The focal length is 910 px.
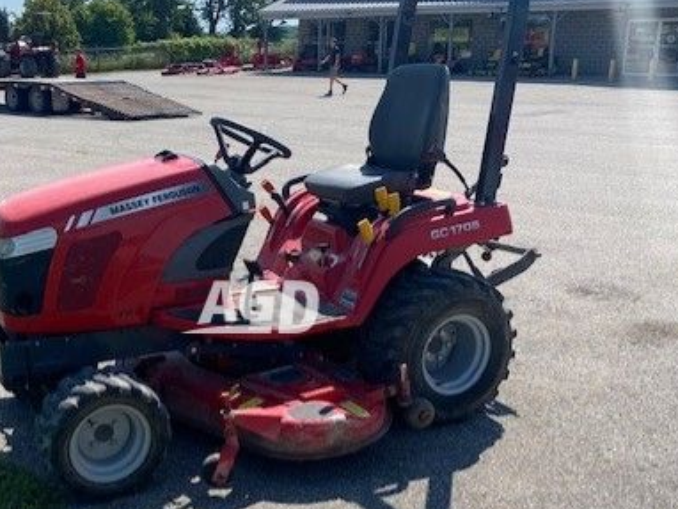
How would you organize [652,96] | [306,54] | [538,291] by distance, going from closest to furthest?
[538,291] < [652,96] < [306,54]

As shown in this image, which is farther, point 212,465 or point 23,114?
point 23,114

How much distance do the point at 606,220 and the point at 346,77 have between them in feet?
90.0

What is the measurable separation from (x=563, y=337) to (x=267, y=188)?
2184 millimetres

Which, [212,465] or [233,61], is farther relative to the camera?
[233,61]

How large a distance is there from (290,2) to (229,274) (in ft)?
130

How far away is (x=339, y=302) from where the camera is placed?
165 inches

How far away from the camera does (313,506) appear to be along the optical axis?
3.57 m

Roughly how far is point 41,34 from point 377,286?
4336 centimetres

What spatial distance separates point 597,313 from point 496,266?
110 cm

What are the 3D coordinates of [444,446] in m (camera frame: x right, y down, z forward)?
(0.48, 0.87, 4.16)

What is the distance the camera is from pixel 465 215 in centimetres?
445

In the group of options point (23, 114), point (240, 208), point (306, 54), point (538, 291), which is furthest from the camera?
point (306, 54)

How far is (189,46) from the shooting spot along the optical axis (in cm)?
4824

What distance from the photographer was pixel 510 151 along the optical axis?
13.8 m

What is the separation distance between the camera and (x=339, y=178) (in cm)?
439

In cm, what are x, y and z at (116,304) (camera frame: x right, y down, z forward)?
(-95, 21, 379)

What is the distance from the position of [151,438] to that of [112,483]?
231 mm

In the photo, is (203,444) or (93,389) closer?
(93,389)

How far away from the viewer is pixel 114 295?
3.78 m

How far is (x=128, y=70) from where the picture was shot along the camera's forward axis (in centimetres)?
4341

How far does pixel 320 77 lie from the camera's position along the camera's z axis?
3561cm

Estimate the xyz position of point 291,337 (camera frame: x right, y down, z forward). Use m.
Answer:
(-0.21, 0.37, 4.02)
